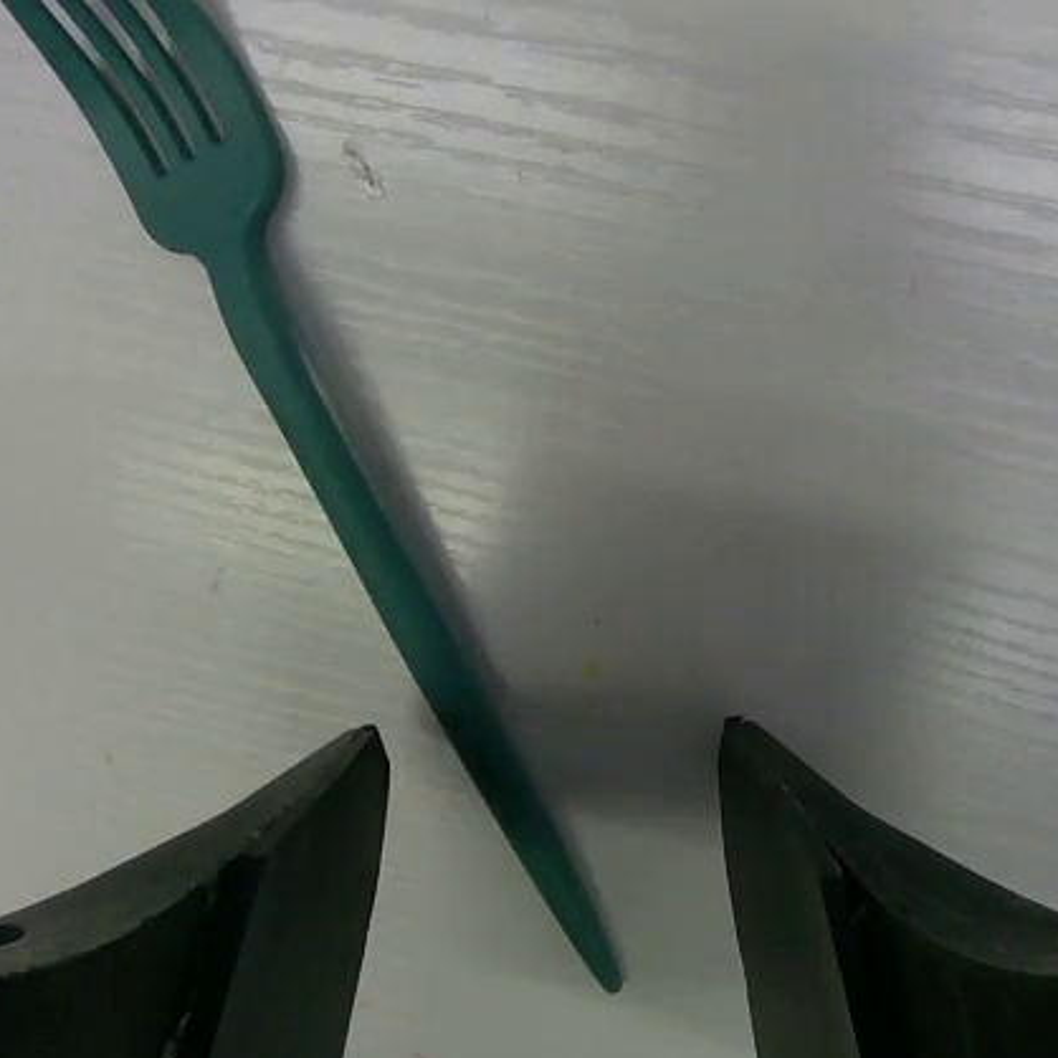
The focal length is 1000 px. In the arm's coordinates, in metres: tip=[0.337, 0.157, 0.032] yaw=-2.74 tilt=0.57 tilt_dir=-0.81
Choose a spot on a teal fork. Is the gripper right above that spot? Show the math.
Teal fork: at (173, 107)
Where the gripper would land: (564, 723)
Offset right in the image ≈ -0.048 m
Offset up in the image ≈ 0.088 m
Image right, in the arm's axes = (cos(yaw), sin(yaw)) = (cos(-2.74), sin(-2.74)) = (-0.920, -0.391)
Image up, in the arm's axes = (-sin(yaw), cos(yaw)) = (0.391, -0.920)
Move = offset right × image right + offset up × image up = -0.048 × (-0.920, -0.391) + 0.088 × (0.391, -0.920) = (0.079, -0.062) m
New position = tip + move = (0.337, 0.157) + (0.079, -0.062) = (0.416, 0.095) m
Distance to move = √(0.079² + (-0.062)²) = 0.100 m
Lined up (within 0.02 m)? 0.100 ≥ 0.02, so no
